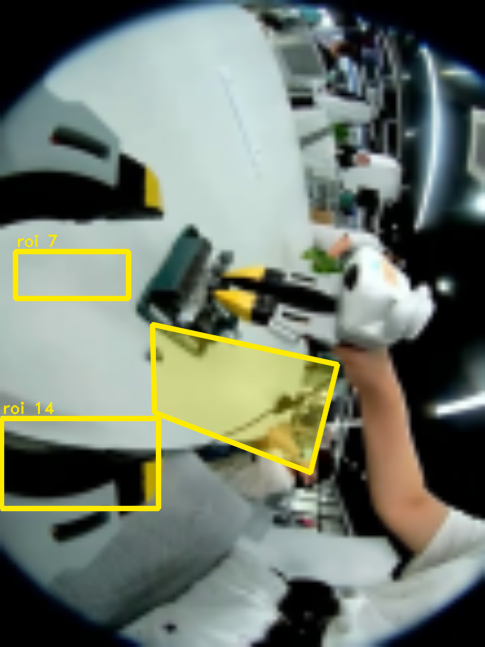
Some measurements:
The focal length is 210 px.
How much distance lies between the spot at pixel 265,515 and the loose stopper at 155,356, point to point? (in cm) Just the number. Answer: 150.2
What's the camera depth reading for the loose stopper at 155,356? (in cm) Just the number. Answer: 23.0
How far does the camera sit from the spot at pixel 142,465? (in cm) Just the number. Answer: 7.4
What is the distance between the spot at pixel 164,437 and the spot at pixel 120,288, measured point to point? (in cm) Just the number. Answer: 22.1
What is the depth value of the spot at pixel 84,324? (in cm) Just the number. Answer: 15.0
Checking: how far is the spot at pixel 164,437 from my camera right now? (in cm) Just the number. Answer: 27.4
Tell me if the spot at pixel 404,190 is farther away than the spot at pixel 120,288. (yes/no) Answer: Yes.
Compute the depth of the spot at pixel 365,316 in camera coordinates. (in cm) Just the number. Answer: 14.9
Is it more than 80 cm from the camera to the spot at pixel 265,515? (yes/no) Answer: Yes.
